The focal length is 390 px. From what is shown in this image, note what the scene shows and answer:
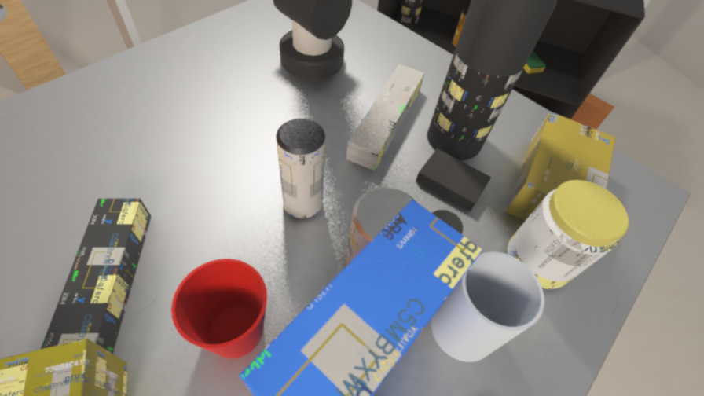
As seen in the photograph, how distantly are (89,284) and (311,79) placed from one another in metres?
0.45

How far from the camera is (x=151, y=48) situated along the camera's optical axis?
69.2cm

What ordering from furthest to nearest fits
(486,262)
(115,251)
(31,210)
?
1. (31,210)
2. (115,251)
3. (486,262)

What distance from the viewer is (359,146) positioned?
548mm

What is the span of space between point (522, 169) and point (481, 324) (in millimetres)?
314

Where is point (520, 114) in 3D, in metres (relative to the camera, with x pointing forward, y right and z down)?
(0.672, 0.287, -0.143)

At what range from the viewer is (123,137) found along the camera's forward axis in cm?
57.2

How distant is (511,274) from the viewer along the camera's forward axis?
39.3cm

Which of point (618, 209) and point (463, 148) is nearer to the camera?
point (618, 209)

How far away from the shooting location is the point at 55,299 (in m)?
0.43

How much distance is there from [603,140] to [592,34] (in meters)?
1.05

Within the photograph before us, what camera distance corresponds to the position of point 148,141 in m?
0.57

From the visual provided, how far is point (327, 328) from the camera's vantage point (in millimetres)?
226

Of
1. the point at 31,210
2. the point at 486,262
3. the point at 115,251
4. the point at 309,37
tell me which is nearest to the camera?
the point at 486,262

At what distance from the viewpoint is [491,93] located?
0.49 m

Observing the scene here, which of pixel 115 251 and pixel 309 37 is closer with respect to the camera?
pixel 115 251

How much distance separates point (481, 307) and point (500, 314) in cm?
3.2

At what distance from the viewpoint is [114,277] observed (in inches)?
16.13

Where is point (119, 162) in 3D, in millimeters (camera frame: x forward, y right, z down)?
(545, -322, -49)

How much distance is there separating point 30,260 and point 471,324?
0.49m

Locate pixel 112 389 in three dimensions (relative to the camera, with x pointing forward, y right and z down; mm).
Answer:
(358, -217, 174)

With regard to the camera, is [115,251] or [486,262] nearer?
[486,262]

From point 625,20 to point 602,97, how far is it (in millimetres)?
1299
